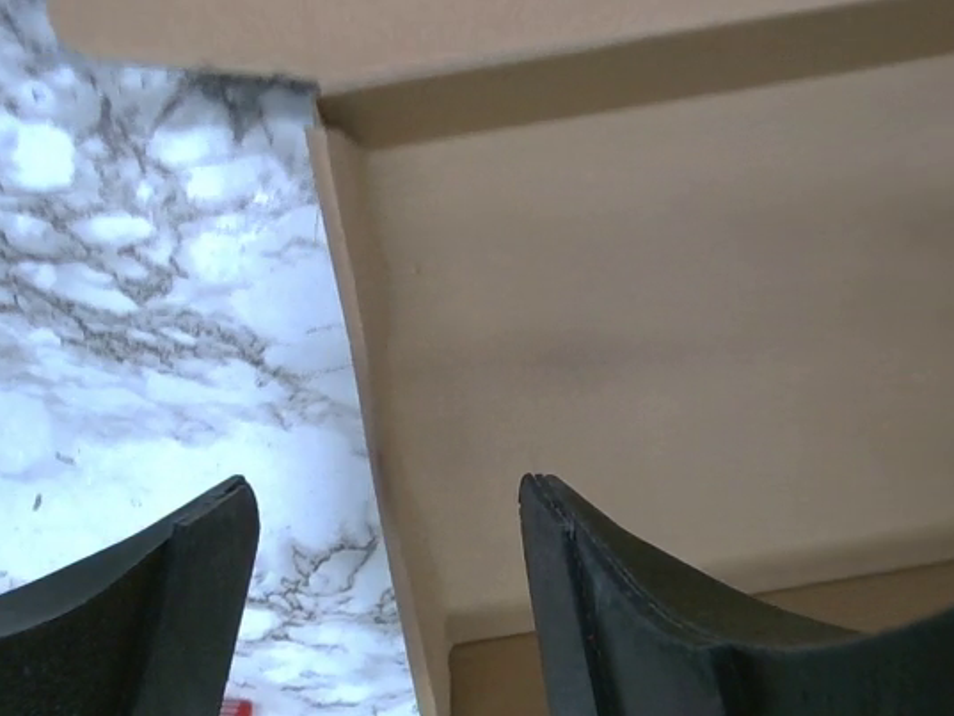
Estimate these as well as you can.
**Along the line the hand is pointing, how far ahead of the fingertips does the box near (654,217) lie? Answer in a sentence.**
It's 11.1 cm.

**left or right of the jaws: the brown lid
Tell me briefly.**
Looks like left.

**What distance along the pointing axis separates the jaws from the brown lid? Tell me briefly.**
Looks like 8.7 cm.

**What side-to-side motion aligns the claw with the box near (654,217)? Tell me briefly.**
Probably 8.5 cm right.

